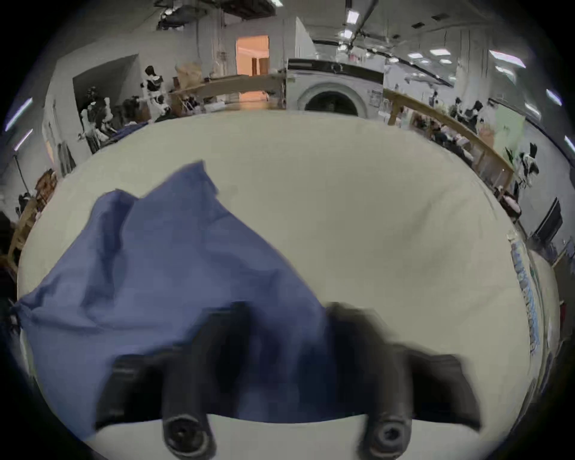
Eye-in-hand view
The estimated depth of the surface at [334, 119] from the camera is 18.8 in.
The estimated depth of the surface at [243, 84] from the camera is 34.7 in.
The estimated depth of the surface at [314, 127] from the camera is 15.3 in.
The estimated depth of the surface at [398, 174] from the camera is 9.6 in.
